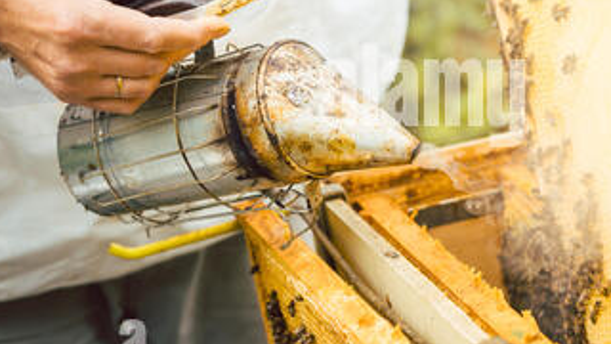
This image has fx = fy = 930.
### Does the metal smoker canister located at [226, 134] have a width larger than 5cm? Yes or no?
Yes

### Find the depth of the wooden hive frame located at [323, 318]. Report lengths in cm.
Roughly 59.6cm from the viewpoint.

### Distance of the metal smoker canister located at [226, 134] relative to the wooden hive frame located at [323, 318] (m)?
It comes to 0.133m.

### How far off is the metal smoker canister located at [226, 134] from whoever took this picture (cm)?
It's roughly 59.0cm from the lens.

